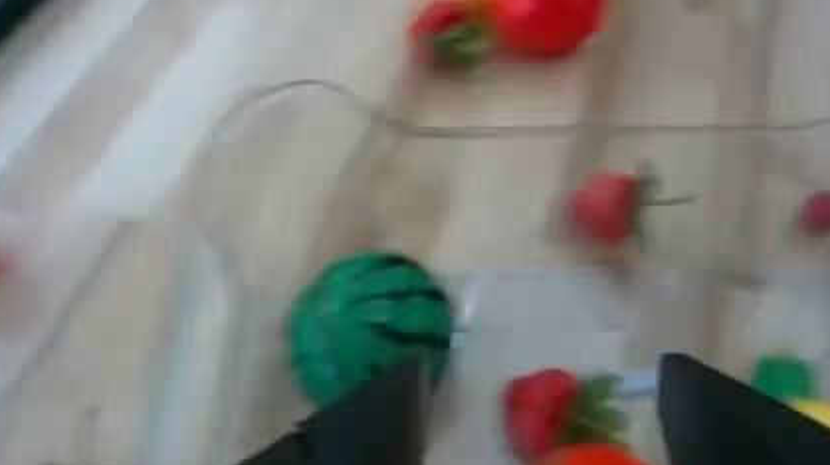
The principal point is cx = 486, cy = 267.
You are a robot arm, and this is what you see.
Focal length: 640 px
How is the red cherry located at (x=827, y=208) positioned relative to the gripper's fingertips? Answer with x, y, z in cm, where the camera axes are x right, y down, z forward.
14.7, -4.6, 18.4

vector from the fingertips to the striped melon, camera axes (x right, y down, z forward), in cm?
-4.8, -0.3, 9.9

